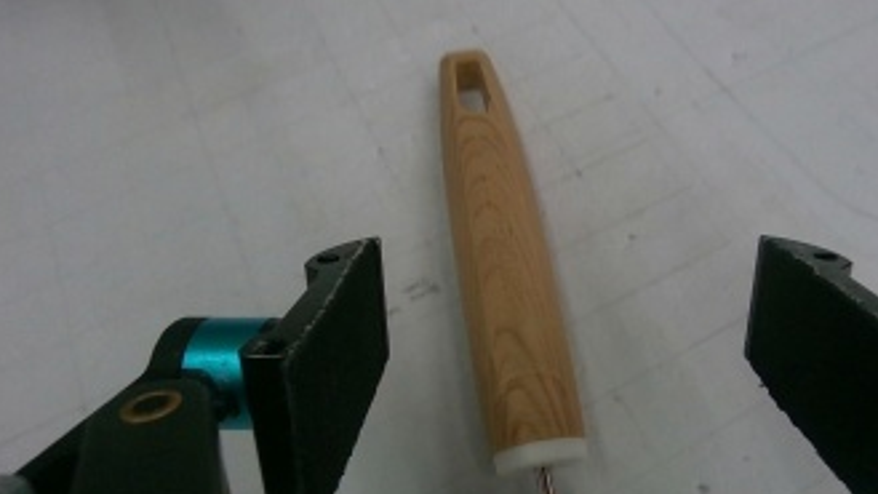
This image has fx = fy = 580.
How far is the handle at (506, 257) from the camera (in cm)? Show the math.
Physical size ≈ 2.1 cm
Edges: (459, 267), (545, 250)
Apparent size = sqrt((545 - 459)^2 + (267 - 250)^2) = 88 px
Distance = focal length * physical size / apparent size = 580 * 2.1 / 88 = 13.8 cm
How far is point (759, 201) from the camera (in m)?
0.164
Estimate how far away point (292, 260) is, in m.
0.161
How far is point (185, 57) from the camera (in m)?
0.197
